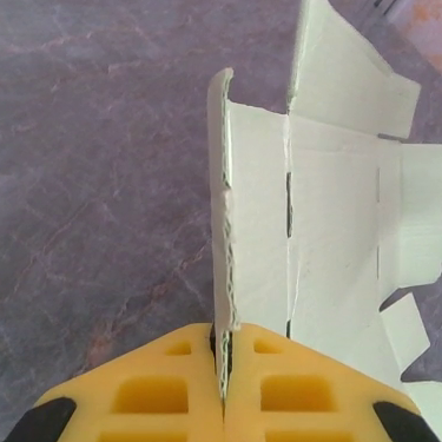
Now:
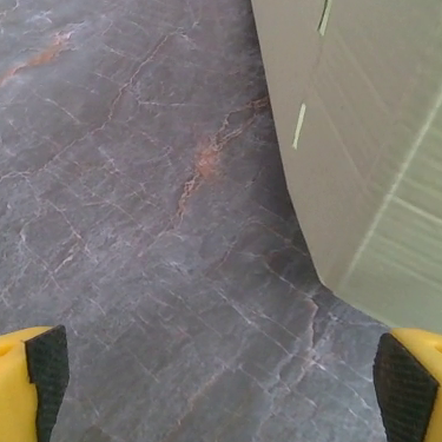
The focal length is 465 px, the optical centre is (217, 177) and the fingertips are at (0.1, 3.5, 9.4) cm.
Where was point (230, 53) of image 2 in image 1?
[142, 230]
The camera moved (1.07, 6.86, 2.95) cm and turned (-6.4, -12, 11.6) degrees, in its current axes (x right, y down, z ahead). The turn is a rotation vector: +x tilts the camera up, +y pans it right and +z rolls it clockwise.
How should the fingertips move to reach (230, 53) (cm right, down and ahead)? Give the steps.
Same point in image 1: (142, 230)
Lens distortion: small
Corrected for the turn = (142, 230) rotated by (6.4, 12, -11.6) degrees = (246, 182)
Parallax in y = 182 − 53 = 129 px
Pixels from centre = 182 − 177 = 5 px
Depth = (focal length × move down − pixels from centre × move ahead) ÷ parallax = (465 × 6.86 − 5 × 2.95) ÷ 129 = (3189.9 − 14.75) ÷ 129 = 3175.15 ÷ 129 = 24.6 cm
Right of the camera = (x − centre x) × depth ÷ focal length = (230 − 217) × 24.6 ÷ 465 = 0.7 cm
Down from the camera = (y − centre y) × depth ÷ focal length = (53 − 177) × 24.6 ÷ 465 = -6.6 cm
Offset = (right, down, depth) − fingertips = (0.7, -6.6, 24.6) − (0.1, 3.5, 9.4) = (0.6, -10.1, 15.2) cm
Would closing now pinch that exact spot? no
